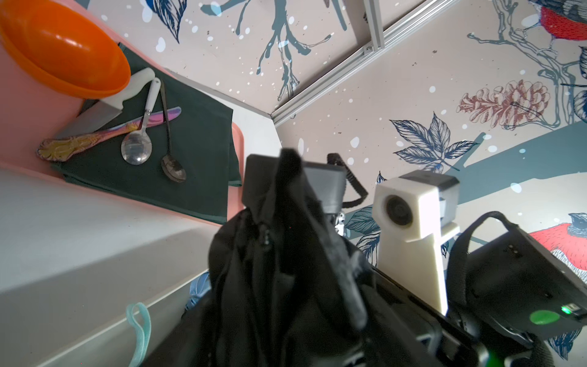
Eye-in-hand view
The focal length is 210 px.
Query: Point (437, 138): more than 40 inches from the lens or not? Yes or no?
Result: no
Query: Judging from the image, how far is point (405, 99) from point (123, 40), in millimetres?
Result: about 696 millimetres
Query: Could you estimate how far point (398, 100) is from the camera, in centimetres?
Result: about 63.5 centimetres
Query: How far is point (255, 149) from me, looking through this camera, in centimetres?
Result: about 60.3 centimetres
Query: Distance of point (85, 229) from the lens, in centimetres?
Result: about 23.9 centimetres
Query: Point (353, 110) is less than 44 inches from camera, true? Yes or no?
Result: yes
